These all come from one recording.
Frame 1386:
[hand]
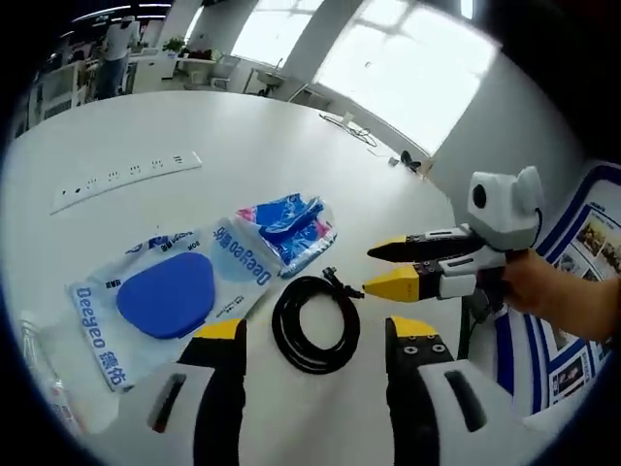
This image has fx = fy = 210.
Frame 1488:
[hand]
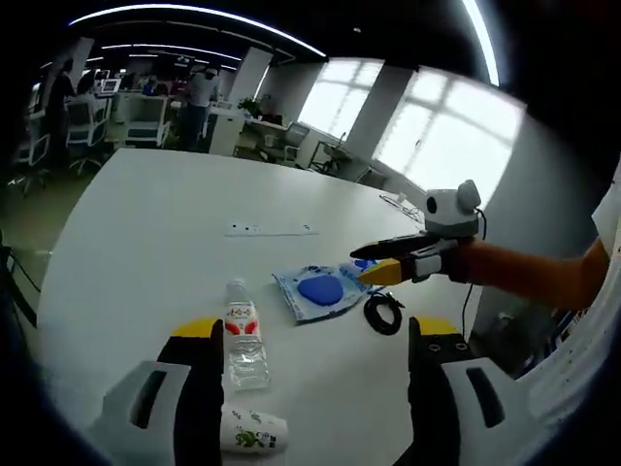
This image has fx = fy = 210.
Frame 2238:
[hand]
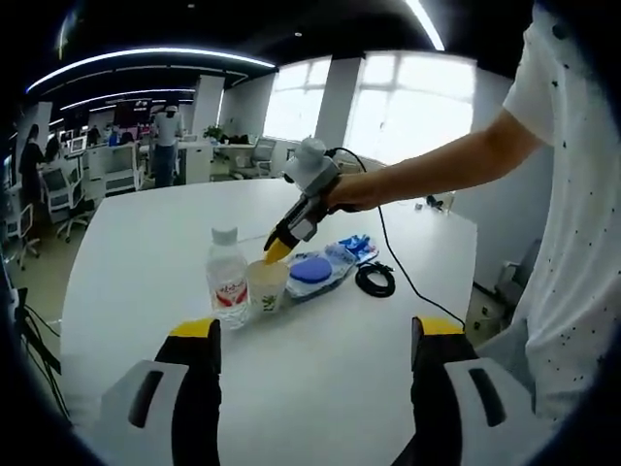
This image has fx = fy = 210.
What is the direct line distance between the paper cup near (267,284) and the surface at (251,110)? 5.54 m
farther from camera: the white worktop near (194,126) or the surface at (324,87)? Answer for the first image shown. the surface at (324,87)
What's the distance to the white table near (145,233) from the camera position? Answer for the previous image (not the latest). 0.32 m
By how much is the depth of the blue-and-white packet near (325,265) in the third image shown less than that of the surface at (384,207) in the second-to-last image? 0.81 m
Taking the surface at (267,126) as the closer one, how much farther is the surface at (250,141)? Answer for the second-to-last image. 0.98 m
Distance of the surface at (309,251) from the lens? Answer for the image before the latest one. 0.53 m
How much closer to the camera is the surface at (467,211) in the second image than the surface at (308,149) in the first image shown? 0.36 m
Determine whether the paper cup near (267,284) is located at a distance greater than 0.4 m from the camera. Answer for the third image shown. no
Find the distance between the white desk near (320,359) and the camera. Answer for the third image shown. 0.27 m
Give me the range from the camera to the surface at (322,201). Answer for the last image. 0.31 m
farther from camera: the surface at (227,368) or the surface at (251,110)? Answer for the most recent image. the surface at (251,110)
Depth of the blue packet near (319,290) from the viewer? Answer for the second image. 0.41 m
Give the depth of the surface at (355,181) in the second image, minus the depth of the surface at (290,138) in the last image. -2.19 m
